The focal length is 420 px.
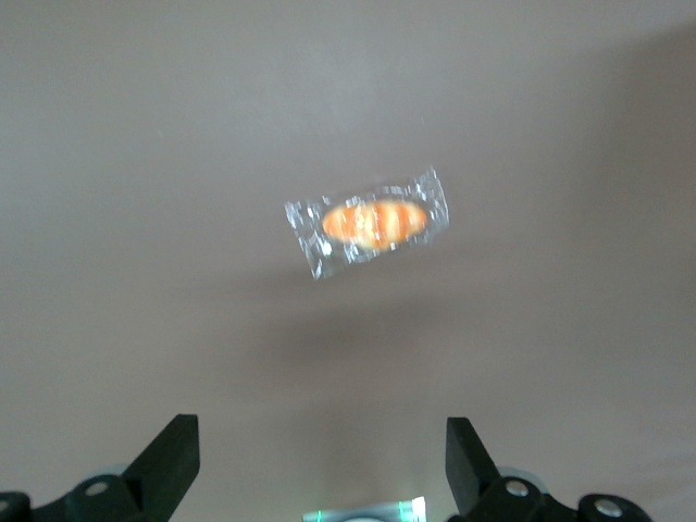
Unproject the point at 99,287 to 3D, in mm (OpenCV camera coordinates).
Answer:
(-339, 28, 566)

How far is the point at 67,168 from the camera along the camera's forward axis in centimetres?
52.8

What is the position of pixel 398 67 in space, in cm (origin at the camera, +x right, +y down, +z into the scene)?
(5.8, -24.2, 51.1)

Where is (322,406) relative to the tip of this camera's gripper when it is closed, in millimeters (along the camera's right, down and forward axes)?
(-30, 153, 456)

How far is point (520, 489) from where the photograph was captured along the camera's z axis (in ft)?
0.327

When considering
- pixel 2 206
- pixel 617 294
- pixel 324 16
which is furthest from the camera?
pixel 617 294

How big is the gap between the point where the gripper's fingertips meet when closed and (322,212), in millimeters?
406

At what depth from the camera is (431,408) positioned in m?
0.625

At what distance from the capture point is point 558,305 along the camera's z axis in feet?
1.949

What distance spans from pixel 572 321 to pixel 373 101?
1.352ft

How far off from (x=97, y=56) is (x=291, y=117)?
0.239 meters

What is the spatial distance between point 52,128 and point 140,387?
0.360m

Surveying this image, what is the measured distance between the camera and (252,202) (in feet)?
1.789

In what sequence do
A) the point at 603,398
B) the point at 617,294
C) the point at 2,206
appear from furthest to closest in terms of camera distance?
the point at 603,398, the point at 617,294, the point at 2,206

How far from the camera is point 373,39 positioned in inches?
19.77

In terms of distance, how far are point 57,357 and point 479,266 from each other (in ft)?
1.974

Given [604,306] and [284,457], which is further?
[284,457]

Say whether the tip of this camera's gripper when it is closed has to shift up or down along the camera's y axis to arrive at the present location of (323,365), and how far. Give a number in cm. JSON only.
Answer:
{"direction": "down", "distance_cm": 8.9}

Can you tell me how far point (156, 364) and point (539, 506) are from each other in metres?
0.598

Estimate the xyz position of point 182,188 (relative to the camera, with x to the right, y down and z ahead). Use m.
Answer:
(-0.216, -0.100, 0.538)

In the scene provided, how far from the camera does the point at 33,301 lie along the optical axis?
0.569 meters

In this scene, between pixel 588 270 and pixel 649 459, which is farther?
pixel 649 459

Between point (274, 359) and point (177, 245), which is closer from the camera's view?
point (177, 245)

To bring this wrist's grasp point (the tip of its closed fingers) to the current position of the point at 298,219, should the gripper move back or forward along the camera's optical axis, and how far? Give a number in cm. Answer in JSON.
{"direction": "forward", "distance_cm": 38.8}

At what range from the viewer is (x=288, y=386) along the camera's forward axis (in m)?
0.610

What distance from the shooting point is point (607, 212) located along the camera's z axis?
56.4 centimetres

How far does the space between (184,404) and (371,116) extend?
1.562 ft
